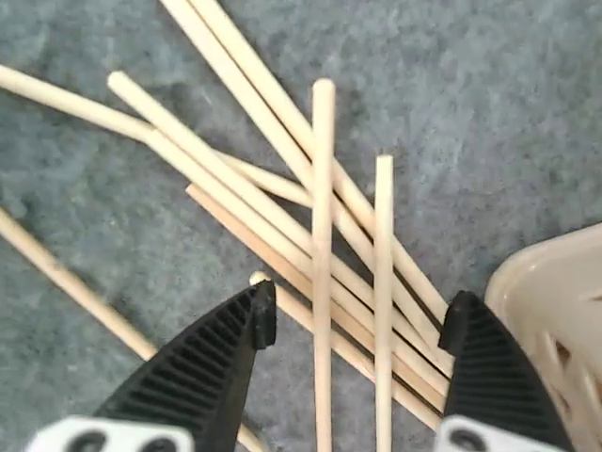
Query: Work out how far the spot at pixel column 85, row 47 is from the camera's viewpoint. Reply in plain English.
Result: 12.1 centimeters, roughly.
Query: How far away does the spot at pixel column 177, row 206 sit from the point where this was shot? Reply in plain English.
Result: The camera is 13.7 centimeters from the spot at pixel column 177, row 206.
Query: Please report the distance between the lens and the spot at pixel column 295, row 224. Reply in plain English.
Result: It's 13.4 centimeters away.
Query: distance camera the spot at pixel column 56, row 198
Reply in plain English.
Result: Around 13.5 centimeters.
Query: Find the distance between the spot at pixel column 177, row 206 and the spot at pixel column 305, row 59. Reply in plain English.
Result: Somewhere around 6.1 centimeters.
